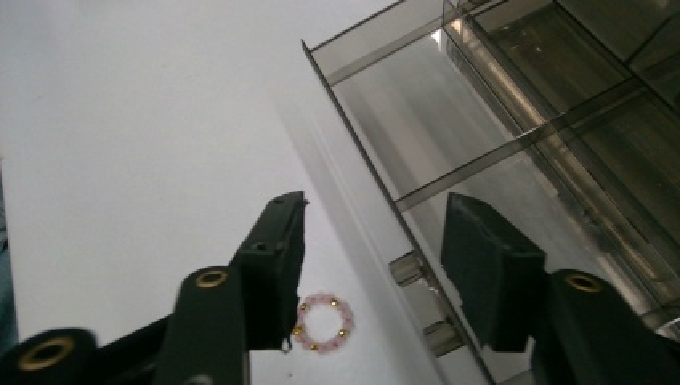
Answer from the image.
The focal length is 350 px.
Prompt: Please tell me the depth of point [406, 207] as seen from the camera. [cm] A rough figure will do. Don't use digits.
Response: Eighteen centimetres.

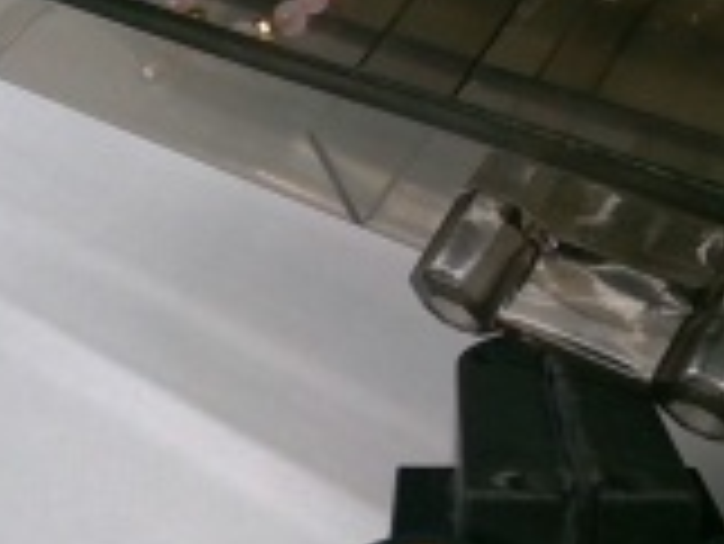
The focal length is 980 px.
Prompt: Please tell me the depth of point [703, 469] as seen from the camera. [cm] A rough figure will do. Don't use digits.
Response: Twelve centimetres.

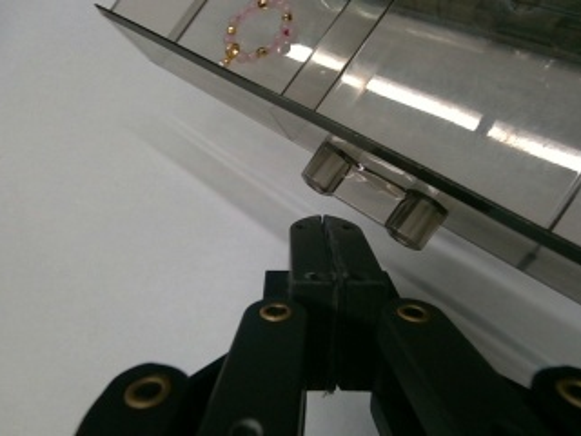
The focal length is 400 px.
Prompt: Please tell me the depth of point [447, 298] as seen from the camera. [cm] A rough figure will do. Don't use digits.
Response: Twelve centimetres.

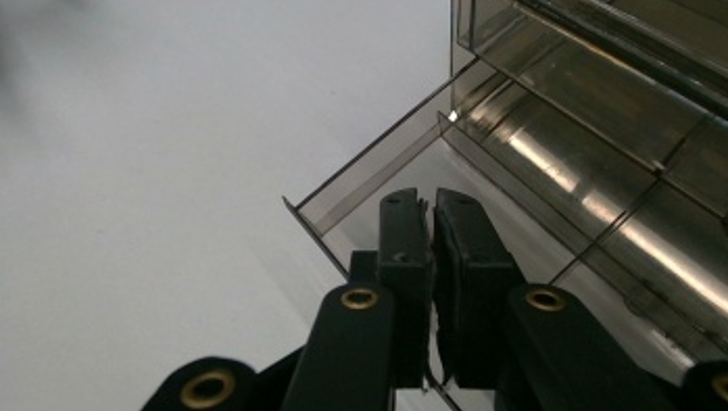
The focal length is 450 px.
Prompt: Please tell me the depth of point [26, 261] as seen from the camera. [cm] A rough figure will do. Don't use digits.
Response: Twenty-three centimetres.

